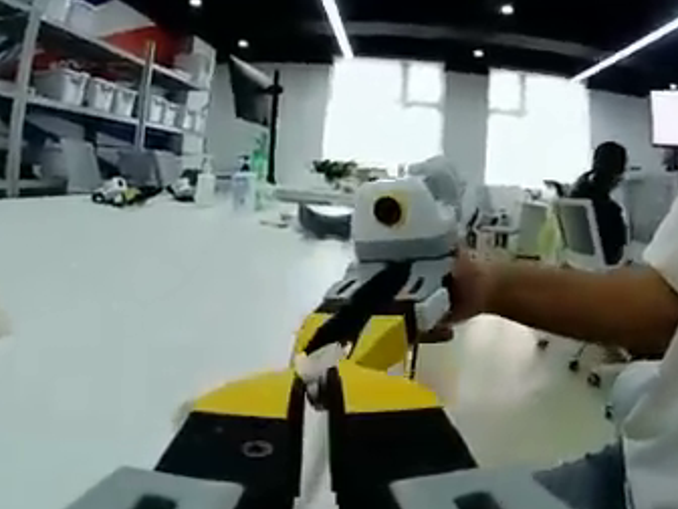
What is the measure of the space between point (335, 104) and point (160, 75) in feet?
7.926

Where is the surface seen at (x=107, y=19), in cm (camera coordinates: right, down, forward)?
(-204.6, -199.8, 292.4)

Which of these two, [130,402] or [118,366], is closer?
[130,402]

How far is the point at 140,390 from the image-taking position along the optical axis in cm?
27.5

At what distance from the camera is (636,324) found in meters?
0.354

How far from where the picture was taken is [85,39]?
7.565ft

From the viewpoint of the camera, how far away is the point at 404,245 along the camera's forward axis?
0.327m

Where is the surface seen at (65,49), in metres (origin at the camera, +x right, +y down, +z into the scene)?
(-2.051, -1.449, 2.425)

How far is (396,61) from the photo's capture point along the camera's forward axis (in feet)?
16.579

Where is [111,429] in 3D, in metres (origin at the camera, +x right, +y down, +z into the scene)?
(-0.136, 0.114, 0.221)

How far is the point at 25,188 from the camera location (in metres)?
2.160

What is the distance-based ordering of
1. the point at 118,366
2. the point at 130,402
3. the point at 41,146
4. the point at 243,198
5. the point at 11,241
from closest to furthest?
the point at 130,402
the point at 118,366
the point at 11,241
the point at 243,198
the point at 41,146

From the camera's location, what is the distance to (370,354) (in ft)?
0.766

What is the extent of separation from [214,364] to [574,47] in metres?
5.502

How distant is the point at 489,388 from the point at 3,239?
191.4 centimetres

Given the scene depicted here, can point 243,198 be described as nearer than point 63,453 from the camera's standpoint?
No

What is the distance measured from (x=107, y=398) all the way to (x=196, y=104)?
14.757 ft

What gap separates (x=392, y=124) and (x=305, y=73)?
132.1 cm

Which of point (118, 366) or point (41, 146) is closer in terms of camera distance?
point (118, 366)

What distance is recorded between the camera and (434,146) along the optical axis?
5.121 meters

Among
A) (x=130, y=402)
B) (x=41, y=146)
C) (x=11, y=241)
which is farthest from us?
(x=41, y=146)

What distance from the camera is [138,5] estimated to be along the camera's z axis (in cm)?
334.6

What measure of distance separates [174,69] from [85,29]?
1506mm
